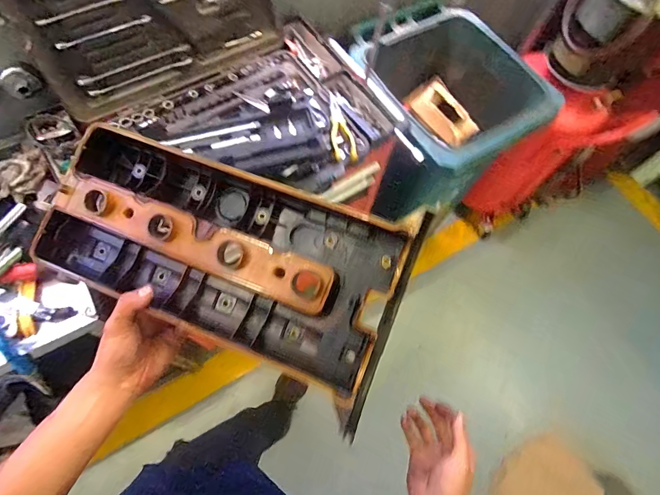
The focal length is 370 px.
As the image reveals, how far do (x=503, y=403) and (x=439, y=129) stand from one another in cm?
129.3

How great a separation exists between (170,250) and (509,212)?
1.662 metres

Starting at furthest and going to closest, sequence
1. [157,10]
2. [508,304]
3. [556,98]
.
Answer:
[508,304] > [556,98] > [157,10]

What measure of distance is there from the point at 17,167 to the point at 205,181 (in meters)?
0.565

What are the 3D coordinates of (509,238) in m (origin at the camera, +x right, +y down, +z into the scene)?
(0.958, -0.050, 1.988)

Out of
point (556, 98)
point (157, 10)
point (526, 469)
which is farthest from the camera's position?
point (526, 469)

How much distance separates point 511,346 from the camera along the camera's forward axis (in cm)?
180.0

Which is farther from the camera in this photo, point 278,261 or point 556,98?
point 556,98

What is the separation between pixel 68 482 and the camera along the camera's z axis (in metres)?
0.412

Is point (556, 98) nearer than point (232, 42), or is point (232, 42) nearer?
point (232, 42)

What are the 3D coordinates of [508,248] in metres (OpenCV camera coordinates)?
(0.944, 0.004, 1.971)

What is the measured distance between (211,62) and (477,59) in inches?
33.60

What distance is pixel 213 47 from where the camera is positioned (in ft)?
2.734

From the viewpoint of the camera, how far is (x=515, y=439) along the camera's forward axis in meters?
1.477

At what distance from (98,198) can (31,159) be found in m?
0.479

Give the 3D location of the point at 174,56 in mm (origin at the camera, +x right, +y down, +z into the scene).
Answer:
(-337, -413, 806)

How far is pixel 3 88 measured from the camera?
0.739 metres

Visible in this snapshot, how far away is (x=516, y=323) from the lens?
1879mm

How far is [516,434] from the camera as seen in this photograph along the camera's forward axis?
150.0 cm

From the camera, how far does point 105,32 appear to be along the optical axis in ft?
2.361

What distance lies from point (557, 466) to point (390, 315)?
57.39 inches

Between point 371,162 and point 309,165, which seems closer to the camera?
point 309,165

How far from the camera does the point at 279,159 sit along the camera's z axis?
0.747 meters
